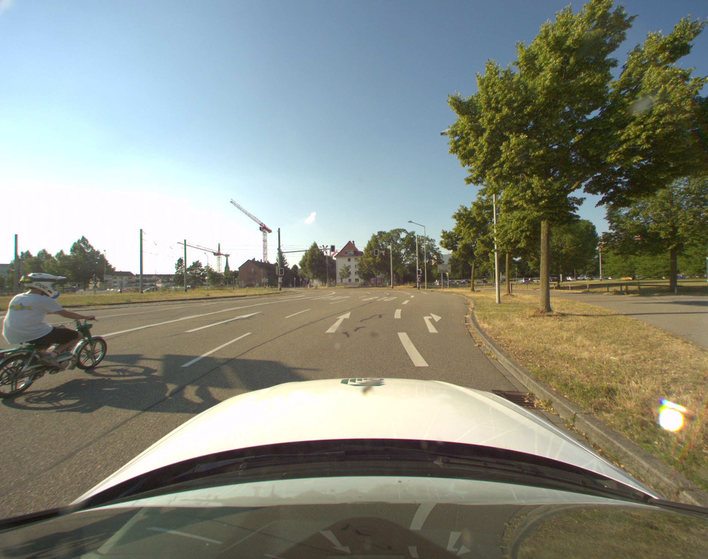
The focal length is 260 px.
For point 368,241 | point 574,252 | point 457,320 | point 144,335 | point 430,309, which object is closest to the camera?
point 144,335

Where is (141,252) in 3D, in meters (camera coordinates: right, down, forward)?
(-28.72, -3.33, 34.94)

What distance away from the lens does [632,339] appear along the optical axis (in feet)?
19.6

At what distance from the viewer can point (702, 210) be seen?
1409 centimetres

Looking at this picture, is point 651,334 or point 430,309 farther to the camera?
point 430,309

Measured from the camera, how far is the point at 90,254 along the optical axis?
67554 millimetres

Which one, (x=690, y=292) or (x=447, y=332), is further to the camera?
(x=690, y=292)

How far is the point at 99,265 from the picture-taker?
220 feet

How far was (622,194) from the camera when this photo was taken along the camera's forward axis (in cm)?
953

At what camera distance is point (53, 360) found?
13.3ft

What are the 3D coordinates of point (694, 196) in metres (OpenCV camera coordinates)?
(17.87, -4.28, 14.13)

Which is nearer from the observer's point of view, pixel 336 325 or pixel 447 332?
pixel 447 332

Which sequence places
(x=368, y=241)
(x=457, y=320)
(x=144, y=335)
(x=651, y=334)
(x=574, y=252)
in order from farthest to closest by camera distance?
(x=368, y=241)
(x=574, y=252)
(x=457, y=320)
(x=144, y=335)
(x=651, y=334)

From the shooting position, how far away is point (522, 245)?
11988 mm

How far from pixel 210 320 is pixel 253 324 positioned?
2192 millimetres

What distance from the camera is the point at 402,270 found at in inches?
2413

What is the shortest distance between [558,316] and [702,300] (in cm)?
910

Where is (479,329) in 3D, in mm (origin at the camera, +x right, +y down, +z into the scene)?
(3428, 1438, 7516)

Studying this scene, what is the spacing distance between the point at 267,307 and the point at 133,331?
7.28m

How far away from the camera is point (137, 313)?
1305cm

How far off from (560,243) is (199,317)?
30.6m

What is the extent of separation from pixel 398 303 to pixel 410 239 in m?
43.5

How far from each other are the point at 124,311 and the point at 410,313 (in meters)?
14.5
